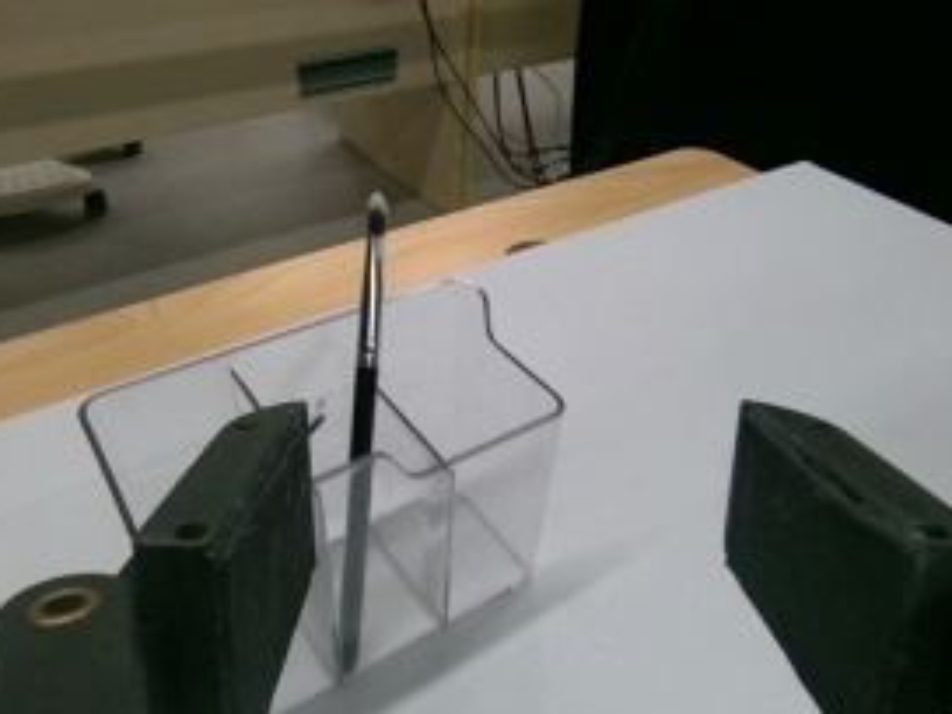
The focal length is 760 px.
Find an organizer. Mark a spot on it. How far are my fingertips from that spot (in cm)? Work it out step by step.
Where the fingertips would meet: at (507, 463), depth ≈ 11.4 cm
Organizer: at (453, 474), depth ≈ 21.5 cm
Forward = object depth - fingertip depth = 21.5 - 11.4 = 10.1 cm
Right of the fingertips ≈ -0.7 cm
Down from the fingertips ≈ 1.0 cm
Distance = sqrt(forward^2 + right^2 + down^2) = sqrt(10.1^2 + (-0.7)^2 + 1.0^2) = 10.2 cm
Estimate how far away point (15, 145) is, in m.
1.218
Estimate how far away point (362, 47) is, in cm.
147.1
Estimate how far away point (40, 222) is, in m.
1.736
